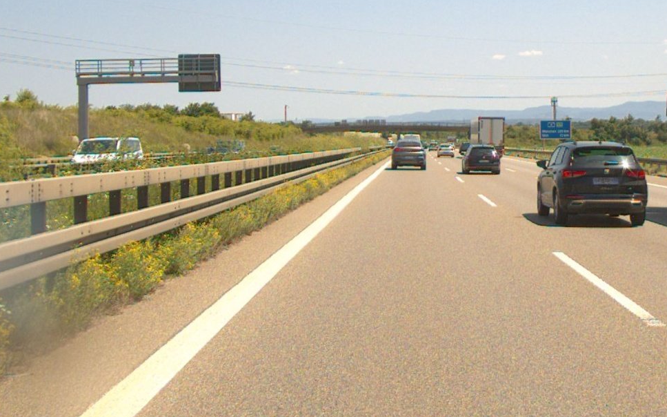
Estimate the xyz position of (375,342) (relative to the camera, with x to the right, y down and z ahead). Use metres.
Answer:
(0.34, 1.02, 9.04)

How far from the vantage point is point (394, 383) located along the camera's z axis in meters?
7.42

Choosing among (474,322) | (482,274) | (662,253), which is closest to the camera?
(474,322)

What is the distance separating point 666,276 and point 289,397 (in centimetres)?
769

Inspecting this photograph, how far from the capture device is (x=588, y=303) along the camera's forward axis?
1106cm

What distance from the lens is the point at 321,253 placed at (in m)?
16.2

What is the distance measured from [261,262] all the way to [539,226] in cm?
832

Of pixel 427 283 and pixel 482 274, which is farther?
pixel 482 274

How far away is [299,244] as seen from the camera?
1761cm

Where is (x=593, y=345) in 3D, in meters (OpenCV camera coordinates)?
(2.04, 1.03, 8.70)

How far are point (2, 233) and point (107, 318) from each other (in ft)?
5.43

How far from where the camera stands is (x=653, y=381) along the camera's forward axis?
295 inches

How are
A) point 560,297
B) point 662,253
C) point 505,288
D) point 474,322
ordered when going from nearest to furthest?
point 474,322 → point 560,297 → point 505,288 → point 662,253

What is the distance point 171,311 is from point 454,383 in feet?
12.5

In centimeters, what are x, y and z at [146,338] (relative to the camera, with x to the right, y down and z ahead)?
(-147, 98, 905)

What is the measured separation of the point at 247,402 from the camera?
694cm

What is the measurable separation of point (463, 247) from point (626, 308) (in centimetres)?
651

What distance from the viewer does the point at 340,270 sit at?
45.6ft

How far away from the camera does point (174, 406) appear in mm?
6802

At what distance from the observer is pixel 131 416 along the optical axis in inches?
259

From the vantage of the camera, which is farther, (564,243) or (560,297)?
(564,243)

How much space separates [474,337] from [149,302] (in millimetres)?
3556

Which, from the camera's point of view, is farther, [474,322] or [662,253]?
[662,253]
